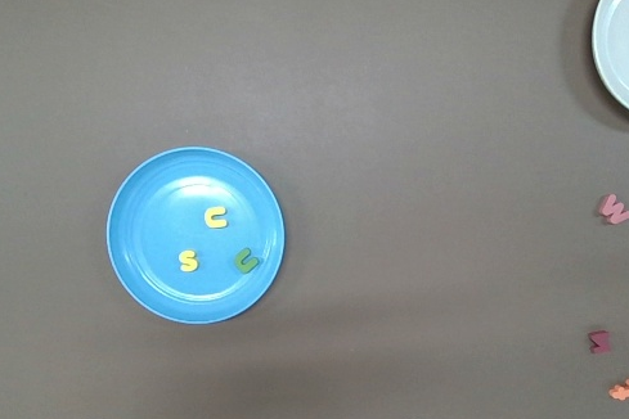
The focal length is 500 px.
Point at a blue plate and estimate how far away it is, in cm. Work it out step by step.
Location: (197, 222)
Opposite edges: (107, 235), (283, 235)
Size in the image = 283 − 107 = 176 px
Real size ≈ 19.6 cm
Depth = focal length × real size ÷ size in the image = 500 × 19.6 ÷ 176 = 55.7 cm
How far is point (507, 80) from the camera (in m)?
0.56
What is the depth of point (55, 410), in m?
0.60
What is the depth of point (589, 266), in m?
0.58
